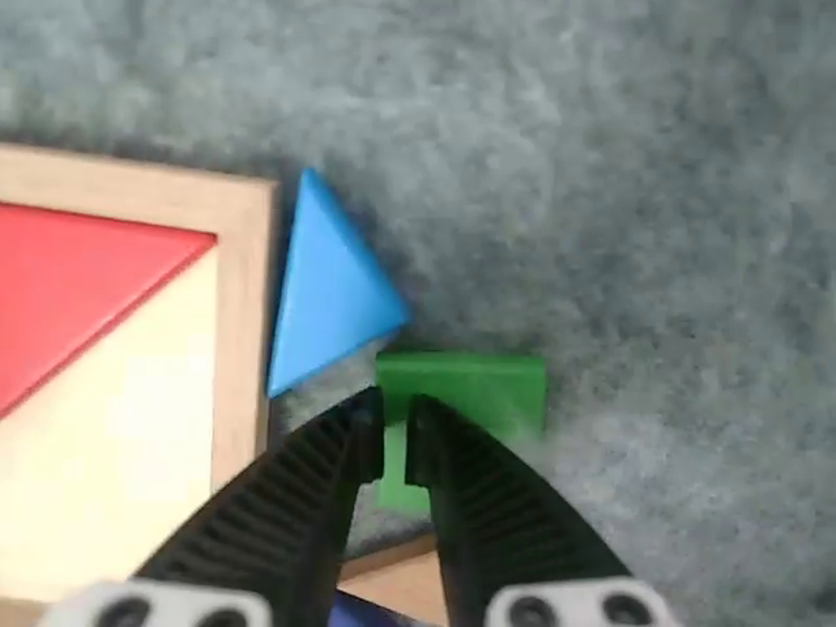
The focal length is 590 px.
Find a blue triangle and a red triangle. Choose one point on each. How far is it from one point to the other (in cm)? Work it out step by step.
Blue triangle: at (341, 303), depth ≈ 11.4 cm
Red triangle: at (76, 273), depth ≈ 11.1 cm
Gap across the image ≈ 4.9 cm
Depth gap = 11.4 - 11.1 = 0.3 cm
Distance = √(gap across the image² + depth gap²) = √(4.9² + 0.3²) = 4.9 cm
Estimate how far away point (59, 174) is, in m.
0.11
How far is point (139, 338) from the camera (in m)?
0.12
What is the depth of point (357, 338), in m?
0.12
